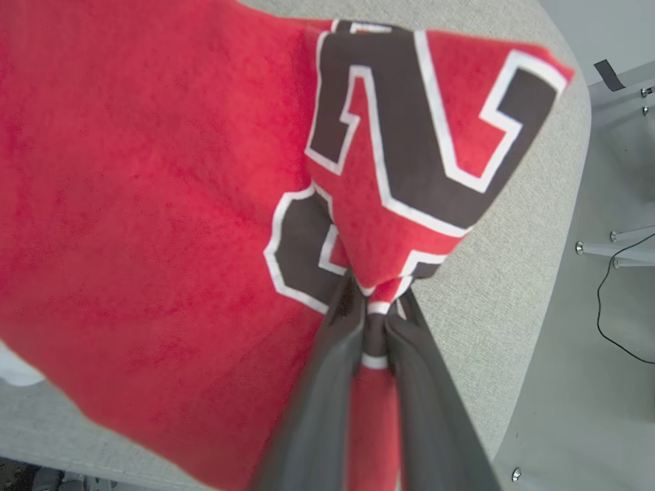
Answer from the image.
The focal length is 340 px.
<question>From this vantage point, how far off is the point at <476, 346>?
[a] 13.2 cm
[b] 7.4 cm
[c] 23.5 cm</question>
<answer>[c] 23.5 cm</answer>
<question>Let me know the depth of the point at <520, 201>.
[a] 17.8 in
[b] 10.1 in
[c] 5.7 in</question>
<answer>[b] 10.1 in</answer>
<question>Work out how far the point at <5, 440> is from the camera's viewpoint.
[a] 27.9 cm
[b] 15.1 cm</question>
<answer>[b] 15.1 cm</answer>
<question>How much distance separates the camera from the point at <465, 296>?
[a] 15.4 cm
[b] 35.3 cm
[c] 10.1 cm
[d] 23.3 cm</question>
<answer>[d] 23.3 cm</answer>
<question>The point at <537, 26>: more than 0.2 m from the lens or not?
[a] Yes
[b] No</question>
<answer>[a] Yes</answer>
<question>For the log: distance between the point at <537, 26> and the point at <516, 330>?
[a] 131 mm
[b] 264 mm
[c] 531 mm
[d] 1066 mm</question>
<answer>[b] 264 mm</answer>
